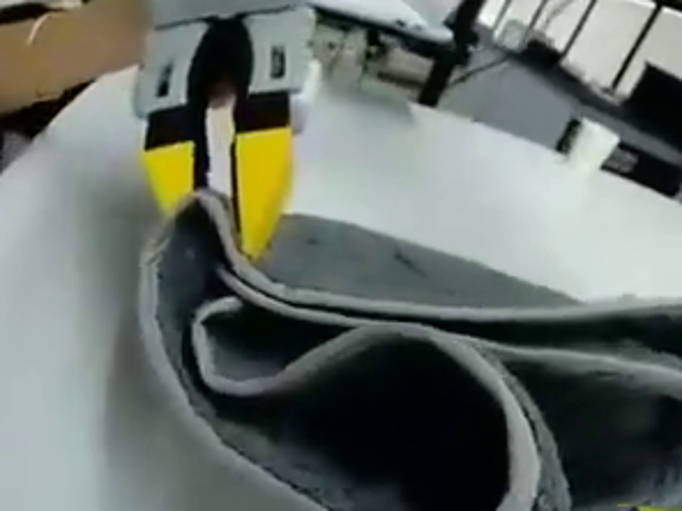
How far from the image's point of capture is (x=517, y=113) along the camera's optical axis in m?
2.194

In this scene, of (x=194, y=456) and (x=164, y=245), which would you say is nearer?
(x=164, y=245)

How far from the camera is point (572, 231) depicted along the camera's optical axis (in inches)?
19.38

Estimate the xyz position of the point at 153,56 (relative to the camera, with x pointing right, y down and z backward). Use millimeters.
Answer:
(-92, -89, -202)

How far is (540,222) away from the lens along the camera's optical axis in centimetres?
48.5

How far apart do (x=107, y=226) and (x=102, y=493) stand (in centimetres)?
16.9

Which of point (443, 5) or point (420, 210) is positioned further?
point (443, 5)

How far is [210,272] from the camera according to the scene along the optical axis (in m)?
0.149

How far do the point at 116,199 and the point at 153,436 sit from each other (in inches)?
7.09

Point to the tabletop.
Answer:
(8, 475)

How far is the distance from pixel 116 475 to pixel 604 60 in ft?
16.871

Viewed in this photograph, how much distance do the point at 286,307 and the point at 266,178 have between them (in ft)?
0.170

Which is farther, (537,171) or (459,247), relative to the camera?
(537,171)

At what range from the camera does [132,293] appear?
9.49 inches

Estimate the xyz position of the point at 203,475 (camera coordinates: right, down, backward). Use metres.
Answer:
(-0.058, 0.081, -0.172)

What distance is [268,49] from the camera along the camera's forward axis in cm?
19.9

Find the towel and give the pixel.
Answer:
(445, 383)

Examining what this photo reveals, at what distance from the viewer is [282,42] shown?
20.2cm

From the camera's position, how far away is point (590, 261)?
44.3 centimetres
